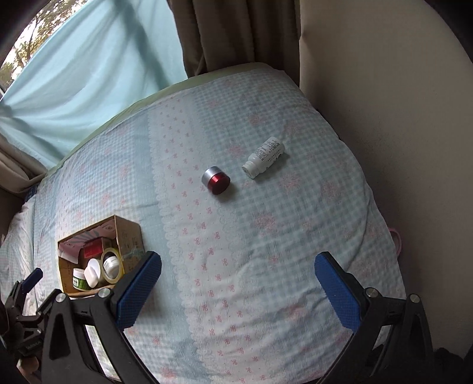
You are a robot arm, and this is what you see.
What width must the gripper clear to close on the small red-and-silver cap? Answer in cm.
6.3 cm.
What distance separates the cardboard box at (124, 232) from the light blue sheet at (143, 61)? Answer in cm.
82.0 cm.
